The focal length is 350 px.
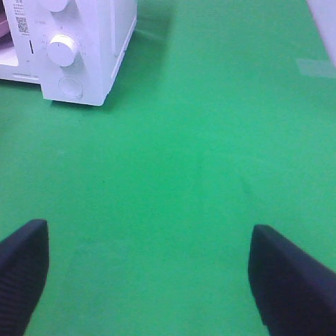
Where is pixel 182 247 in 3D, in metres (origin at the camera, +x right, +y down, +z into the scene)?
(0.016, 0.089, 0.397)

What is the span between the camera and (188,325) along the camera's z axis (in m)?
0.34

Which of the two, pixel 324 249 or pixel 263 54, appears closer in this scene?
pixel 324 249

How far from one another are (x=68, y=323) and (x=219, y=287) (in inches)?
6.02

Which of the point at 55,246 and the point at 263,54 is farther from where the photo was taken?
the point at 263,54

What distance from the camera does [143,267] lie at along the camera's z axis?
378 millimetres

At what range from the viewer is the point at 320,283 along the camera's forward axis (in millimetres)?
90

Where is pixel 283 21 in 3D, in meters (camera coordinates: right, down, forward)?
(0.253, -0.321, 0.777)

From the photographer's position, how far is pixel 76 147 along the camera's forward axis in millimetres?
484

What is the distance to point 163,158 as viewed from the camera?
0.48 m

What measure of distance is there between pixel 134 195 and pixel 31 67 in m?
0.23

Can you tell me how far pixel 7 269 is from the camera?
80 mm

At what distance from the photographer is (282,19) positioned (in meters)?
0.79

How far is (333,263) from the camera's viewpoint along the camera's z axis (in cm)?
40.3

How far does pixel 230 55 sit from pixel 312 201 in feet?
1.13

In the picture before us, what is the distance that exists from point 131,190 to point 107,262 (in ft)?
0.33

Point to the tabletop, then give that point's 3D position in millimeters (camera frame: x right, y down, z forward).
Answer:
[209, 140], at (61, -41, 514)

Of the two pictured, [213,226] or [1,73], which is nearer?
[213,226]
